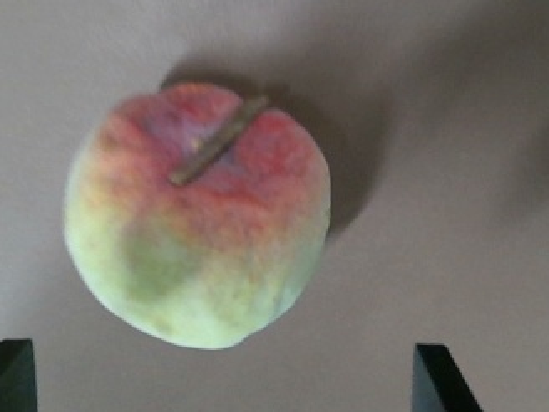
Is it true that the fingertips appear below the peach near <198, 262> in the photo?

Yes.

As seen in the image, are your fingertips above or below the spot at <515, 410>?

Above.

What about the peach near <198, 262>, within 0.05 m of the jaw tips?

Yes.

